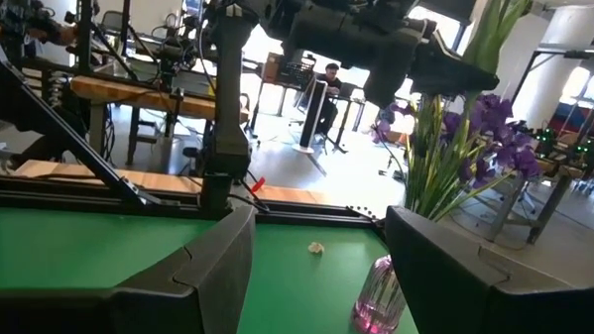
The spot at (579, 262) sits 10 ft from the camera.
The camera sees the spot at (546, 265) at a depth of 9 ft.
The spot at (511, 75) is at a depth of 13 ft.
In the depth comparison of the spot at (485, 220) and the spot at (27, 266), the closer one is the spot at (27, 266).
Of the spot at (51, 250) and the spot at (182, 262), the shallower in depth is the spot at (182, 262).
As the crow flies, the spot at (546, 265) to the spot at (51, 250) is 12 ft.
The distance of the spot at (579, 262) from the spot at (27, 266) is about 13 ft.
